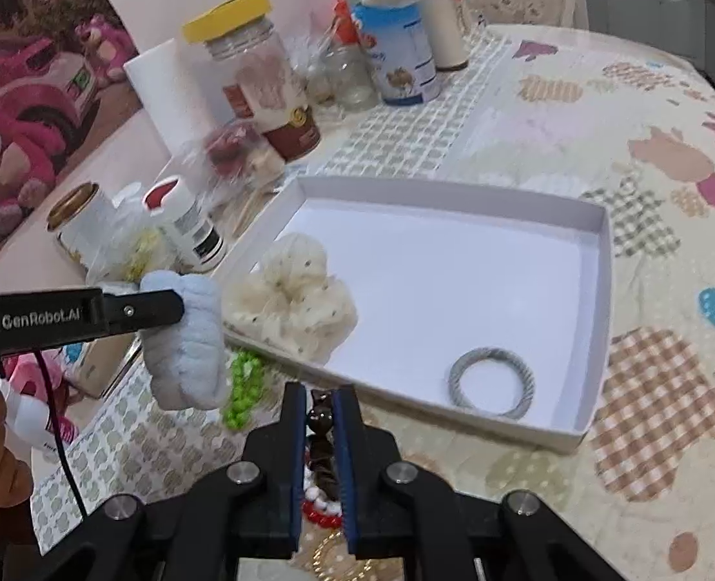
point column 294, row 207 depth ... 45 centimeters.
range to point column 123, row 429 ... 31 centimeters.
point column 41, row 408 z-depth ... 29 centimeters.
d(point column 294, row 207, point column 324, row 30) ... 41 centimeters.
point column 324, row 30 distance from viewpoint ... 60 centimeters.
distance from camera to point column 444, row 352 ... 28 centimeters.
distance from camera to point column 195, row 347 ... 20 centimeters.
